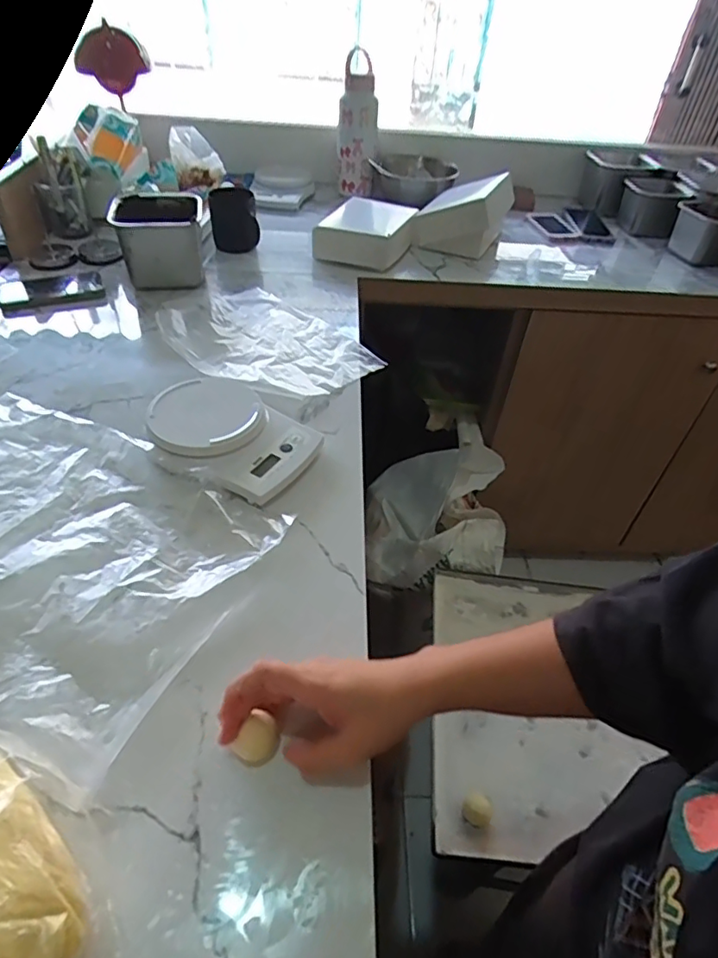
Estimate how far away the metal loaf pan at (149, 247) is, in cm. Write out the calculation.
Opposite edges: (107, 223), (200, 223)
Actual size ~ 15.0 cm
Size in pixels = 200 - 107 = 93 px
Focal length ~ 550 px
Distance = focal length * actual size / size in pixels = 550 * 15.0 / 93 = 88.7 cm
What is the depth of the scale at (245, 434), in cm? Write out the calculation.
Opposite edges: (161, 392), (296, 479)
Actual size ~ 18.0 cm
Size in pixels = sqrt((296 - 161)**2 + (479 - 392)**2) = 161 px
Distance = focal length * actual size / size in pixels = 550 * 18.0 / 161 = 61.5 cm
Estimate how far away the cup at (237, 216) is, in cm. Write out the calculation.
Opposite edges: (235, 185), (234, 254)
Actual size ~ 12.5 cm
Size in pixels = sqrt((235 - 234)**2 + (254 - 185)**2) = 69 px
Distance = focal length * actual size / size in pixels = 550 * 12.5 / 69 = 99.6 cm
